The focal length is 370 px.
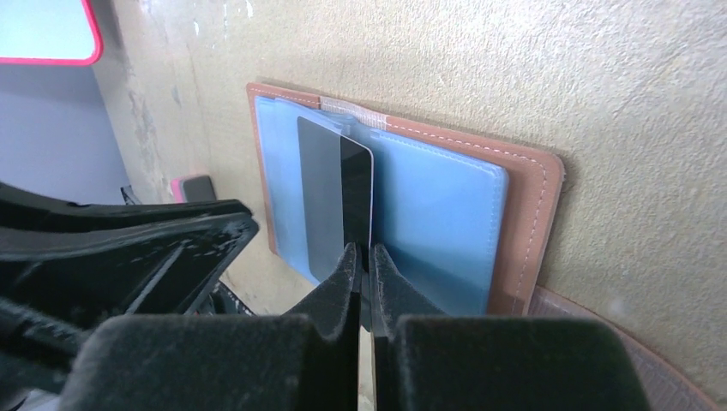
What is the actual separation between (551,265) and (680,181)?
38mm

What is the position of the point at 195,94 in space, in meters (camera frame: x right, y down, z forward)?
(-0.124, -0.083, 0.263)

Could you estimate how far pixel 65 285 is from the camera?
0.152 m

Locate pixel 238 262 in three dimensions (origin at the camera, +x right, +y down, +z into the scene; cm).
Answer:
(-11.1, 4.2, 31.1)

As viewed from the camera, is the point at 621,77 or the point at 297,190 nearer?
the point at 621,77

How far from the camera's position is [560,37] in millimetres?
86

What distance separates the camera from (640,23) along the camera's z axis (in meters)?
0.075

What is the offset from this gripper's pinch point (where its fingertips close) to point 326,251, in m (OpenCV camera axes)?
(-0.019, 0.004, 0.027)

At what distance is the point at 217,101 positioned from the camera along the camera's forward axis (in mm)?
239

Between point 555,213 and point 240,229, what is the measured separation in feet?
0.471

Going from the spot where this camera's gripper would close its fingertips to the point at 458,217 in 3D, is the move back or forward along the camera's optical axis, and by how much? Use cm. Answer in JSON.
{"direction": "back", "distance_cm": 3.4}

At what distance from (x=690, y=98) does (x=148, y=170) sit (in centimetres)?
51.2

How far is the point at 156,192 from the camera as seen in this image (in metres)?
0.465

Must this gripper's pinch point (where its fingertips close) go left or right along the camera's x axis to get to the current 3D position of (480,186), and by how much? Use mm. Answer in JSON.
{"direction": "right", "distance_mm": 33}

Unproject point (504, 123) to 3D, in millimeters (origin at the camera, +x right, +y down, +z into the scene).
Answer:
(37, -24, 103)

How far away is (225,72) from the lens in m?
0.218

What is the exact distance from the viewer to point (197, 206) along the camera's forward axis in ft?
0.636

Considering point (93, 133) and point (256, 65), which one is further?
point (93, 133)

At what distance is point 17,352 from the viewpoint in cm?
14.4

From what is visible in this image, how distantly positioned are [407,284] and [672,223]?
6.2 cm

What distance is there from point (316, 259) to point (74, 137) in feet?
1.925

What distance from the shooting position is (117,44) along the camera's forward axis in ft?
1.234

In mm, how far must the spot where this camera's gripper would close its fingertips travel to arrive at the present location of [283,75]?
92

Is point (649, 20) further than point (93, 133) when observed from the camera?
No

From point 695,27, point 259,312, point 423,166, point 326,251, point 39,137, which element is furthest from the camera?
point 39,137

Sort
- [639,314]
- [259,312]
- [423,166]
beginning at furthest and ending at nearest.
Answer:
[259,312] → [423,166] → [639,314]

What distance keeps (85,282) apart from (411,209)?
141 millimetres
